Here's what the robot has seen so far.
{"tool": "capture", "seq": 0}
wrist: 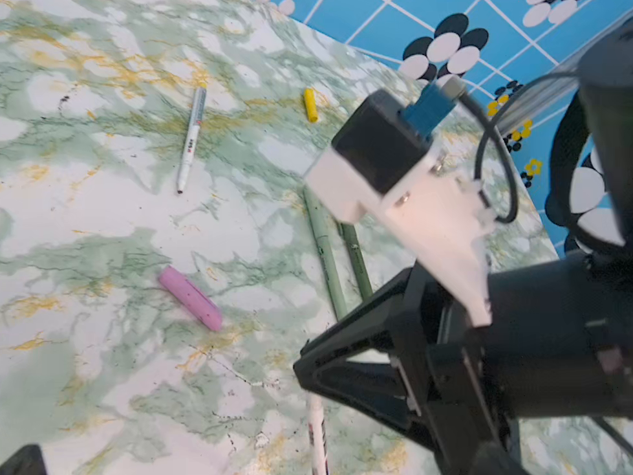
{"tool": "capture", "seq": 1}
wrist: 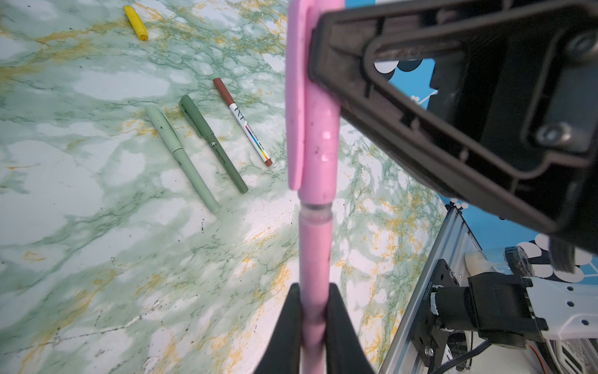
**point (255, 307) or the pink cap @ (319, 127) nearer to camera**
pink cap @ (319, 127)

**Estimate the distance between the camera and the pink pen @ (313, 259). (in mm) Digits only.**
72

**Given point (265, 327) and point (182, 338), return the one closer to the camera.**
point (182, 338)

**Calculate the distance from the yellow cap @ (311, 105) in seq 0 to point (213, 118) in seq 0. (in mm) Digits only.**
143

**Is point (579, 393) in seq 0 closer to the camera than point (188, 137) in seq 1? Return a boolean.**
true

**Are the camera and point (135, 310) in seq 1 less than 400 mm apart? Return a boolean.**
true

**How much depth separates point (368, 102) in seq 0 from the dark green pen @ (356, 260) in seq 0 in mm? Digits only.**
278

